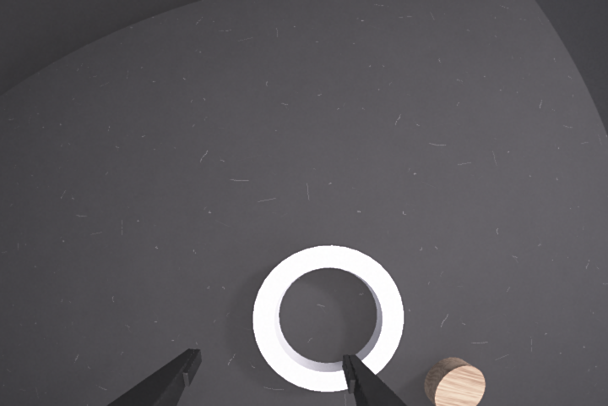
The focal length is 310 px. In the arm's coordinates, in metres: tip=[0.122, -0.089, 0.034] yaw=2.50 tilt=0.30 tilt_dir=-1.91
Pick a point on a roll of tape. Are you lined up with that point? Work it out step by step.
Roll of tape: at (312, 369)
Spot straight below the gripper: (290, 326)
Gap right in the picture ≈ 0.017 m
Gap up in the picture ≈ -0.027 m
Picture right, in the arm's axes = (cos(yaw), sin(yaw)) = (cos(2.50), sin(2.50)) = (-0.801, 0.598)
Picture up, in the arm's axes = (-sin(yaw), cos(yaw)) = (-0.598, -0.801)
Move = gap right * picture right + gap up * picture up = 0.017 * (-0.801, 0.598) + (-0.027) * (-0.598, -0.801) = (0.003, 0.032) m
New position = tip + move = (0.122, -0.089) + (0.003, 0.032) = (0.125, -0.057) m
Distance to move = sqrt(0.003^2 + 0.032^2) = 0.032 m
Lined up (within 0.02 m)? 0.032 >= 0.02, so no
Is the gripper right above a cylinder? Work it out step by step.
Cylinder: at (454, 383)
Spot straight below the gripper: (290, 326)
Gap right in the picture ≈ 0.123 m
Gap up in the picture ≈ -0.043 m
Picture right, in the arm's axes = (cos(yaw), sin(yaw)) = (cos(2.50), sin(2.50)) = (-0.801, 0.598)
Picture up, in the arm's axes = (-sin(yaw), cos(yaw)) = (-0.598, -0.801)
Move = gap right * picture right + gap up * picture up = 0.123 * (-0.801, 0.598) + (-0.043) * (-0.598, -0.801) = (-0.073, 0.108) m
New position = tip + move = (0.122, -0.089) + (-0.073, 0.108) = (0.049, 0.019) m
Distance to move = sqrt((-0.073)^2 + 0.108^2) = 0.130 m
Lined up (within 0.02 m)? 0.130 >= 0.02, so no
